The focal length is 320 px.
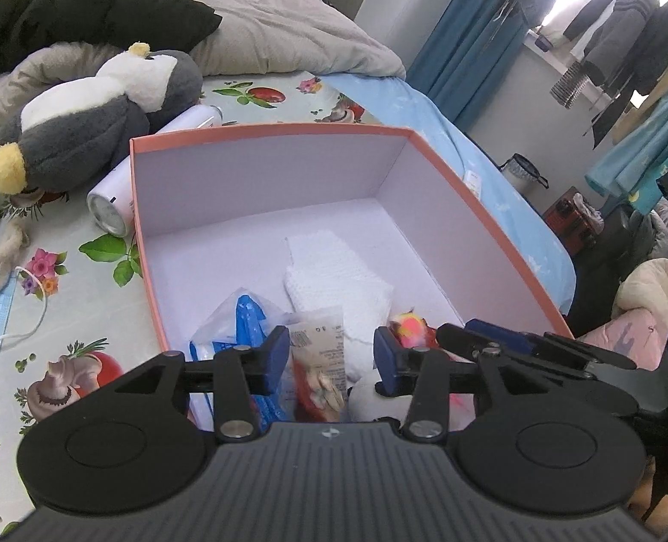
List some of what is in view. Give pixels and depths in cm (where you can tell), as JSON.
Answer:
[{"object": "window", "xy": [563, 3]}, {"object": "small bin", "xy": [521, 173], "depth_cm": 170.1}]

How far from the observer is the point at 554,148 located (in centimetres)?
164.5

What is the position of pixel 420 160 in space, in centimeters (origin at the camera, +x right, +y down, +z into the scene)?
(10.2, -12.9, 35.1)

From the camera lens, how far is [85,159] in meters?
0.23

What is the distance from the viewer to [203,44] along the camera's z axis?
0.41 m

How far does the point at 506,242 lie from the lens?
28.7 centimetres

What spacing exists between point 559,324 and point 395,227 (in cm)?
23.8

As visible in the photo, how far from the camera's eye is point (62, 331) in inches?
8.11

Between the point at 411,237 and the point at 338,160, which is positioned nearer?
the point at 338,160

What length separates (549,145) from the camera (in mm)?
1668

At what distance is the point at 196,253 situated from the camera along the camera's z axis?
0.30 metres

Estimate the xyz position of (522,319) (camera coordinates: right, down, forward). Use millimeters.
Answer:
(193, 51, 287)

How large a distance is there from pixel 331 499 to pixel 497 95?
2.46 meters

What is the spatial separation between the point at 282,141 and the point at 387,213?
19.2cm

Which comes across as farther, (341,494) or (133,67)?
(133,67)

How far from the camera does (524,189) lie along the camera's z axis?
1.79 meters

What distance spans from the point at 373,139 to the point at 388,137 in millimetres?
21

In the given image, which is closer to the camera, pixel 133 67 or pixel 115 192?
pixel 115 192
